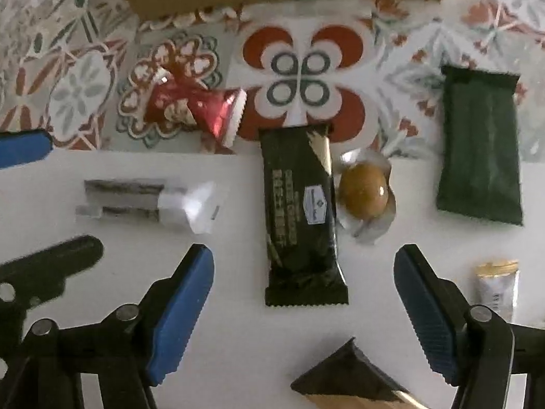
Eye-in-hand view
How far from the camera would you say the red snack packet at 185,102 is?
16.7 cm
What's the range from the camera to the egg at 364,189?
14.9 cm
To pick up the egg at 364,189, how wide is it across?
2.5 cm
